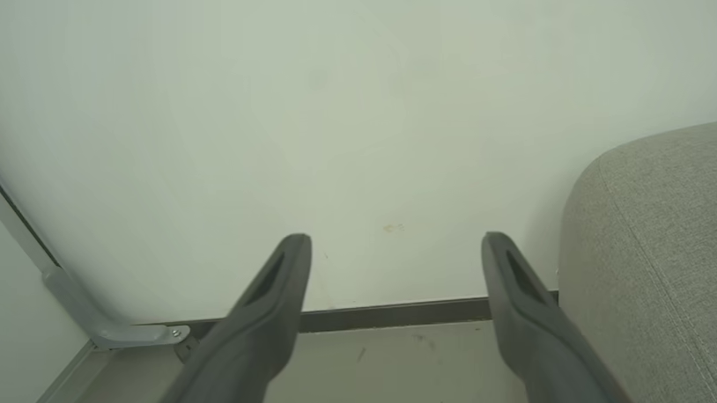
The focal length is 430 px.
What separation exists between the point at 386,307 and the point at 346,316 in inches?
3.14

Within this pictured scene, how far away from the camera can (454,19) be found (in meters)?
0.50

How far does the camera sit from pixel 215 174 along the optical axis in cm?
69.5

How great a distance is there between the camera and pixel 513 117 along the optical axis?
1.758 feet

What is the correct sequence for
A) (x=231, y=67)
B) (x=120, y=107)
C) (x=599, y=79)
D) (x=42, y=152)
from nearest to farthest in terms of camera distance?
(x=599, y=79) < (x=231, y=67) < (x=120, y=107) < (x=42, y=152)

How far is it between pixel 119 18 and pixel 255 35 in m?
0.18

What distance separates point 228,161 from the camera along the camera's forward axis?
2.222 feet

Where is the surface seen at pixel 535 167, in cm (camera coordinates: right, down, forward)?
(23.9, -4.7, 56.0)

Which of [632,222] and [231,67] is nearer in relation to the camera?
[632,222]

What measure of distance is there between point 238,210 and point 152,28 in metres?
0.28

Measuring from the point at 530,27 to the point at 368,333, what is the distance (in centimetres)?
55.6

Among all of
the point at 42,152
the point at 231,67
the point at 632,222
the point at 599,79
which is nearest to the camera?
the point at 632,222

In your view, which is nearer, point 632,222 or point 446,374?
point 632,222

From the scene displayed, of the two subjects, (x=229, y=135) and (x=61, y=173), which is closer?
(x=229, y=135)

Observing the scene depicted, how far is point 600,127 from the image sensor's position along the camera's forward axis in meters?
0.51

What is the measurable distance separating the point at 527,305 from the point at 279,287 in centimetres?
5.2

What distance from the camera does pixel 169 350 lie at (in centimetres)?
90.3

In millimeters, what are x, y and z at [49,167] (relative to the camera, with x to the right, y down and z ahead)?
(-499, -54, 762)

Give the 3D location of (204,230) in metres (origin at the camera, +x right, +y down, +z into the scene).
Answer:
(-0.254, 0.050, 0.760)

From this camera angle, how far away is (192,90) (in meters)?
0.63

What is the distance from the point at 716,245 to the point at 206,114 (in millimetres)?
612

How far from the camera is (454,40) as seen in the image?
510 mm

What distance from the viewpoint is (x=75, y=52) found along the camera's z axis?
64.3cm
